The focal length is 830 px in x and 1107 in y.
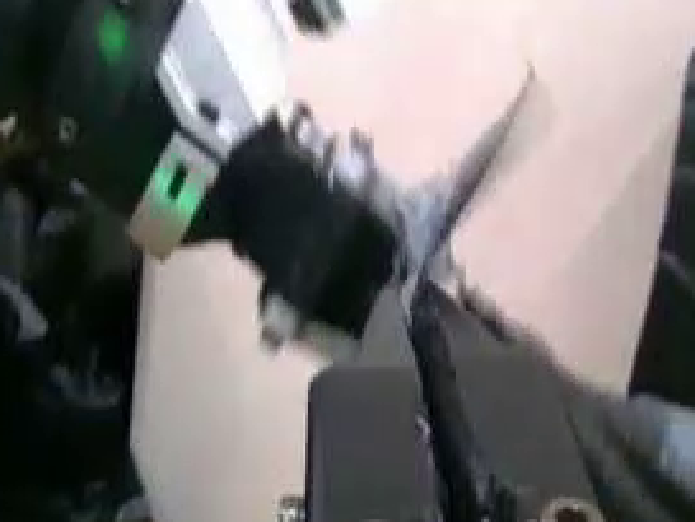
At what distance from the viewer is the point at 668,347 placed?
16.93 inches

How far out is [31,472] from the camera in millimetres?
722

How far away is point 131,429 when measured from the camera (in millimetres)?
795

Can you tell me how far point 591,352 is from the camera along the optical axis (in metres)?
0.521

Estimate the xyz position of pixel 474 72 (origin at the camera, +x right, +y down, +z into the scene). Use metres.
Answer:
(0.083, -0.093, 0.557)

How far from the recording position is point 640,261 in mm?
501

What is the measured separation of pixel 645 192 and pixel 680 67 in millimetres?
56

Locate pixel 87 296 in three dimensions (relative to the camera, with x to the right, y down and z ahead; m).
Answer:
(-0.228, 0.023, 0.718)

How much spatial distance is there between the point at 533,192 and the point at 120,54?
393 millimetres

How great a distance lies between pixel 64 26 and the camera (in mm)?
180

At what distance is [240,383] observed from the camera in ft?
2.307

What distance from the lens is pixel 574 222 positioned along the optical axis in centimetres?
52.3

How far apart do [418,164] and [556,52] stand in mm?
112

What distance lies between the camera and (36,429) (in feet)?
2.358

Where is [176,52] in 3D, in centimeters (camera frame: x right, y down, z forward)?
(-3.8, -3.4, 18.4)
